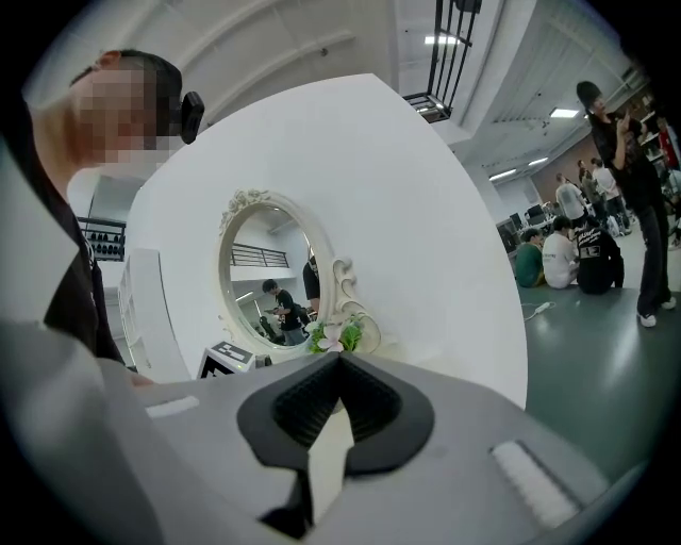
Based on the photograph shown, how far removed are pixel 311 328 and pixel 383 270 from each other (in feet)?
0.87

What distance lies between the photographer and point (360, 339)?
414 mm

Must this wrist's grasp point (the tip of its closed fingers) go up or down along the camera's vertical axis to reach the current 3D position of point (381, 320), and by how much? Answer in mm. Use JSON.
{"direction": "down", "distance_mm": 100}

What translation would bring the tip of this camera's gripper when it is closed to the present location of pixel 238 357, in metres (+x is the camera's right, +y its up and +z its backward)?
(-0.126, -0.060, -0.070)

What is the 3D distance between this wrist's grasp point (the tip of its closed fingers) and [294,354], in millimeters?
520

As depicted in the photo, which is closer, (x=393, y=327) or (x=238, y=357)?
(x=238, y=357)

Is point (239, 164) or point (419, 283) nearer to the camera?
point (419, 283)

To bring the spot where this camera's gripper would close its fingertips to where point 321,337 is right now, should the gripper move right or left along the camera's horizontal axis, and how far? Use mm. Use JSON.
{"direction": "left", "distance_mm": 39}

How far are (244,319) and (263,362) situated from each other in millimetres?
530

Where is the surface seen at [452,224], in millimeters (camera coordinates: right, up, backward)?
(353, 148, -434)

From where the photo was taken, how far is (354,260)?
19.56 inches

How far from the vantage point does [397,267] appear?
46.9 cm

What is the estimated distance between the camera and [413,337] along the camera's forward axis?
45.1cm

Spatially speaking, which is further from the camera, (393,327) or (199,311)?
(199,311)

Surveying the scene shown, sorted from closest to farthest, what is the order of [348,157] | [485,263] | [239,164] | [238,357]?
[238,357]
[485,263]
[348,157]
[239,164]

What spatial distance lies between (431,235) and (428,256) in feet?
0.21

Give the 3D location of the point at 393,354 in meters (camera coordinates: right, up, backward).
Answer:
(0.160, -0.254, -0.444)

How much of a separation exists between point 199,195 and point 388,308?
44.95 inches

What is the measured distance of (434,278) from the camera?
0.44 m

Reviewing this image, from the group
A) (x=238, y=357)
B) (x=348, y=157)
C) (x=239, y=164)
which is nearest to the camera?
(x=238, y=357)

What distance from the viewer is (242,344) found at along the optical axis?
57.8 cm

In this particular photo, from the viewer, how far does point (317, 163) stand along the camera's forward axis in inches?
21.01

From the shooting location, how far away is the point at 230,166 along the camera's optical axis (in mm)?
650

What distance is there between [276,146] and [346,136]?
0.32m

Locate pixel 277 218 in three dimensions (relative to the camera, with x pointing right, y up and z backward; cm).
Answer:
(-24.7, 20.6, -58.9)

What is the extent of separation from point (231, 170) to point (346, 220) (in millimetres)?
682

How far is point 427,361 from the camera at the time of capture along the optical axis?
436 millimetres
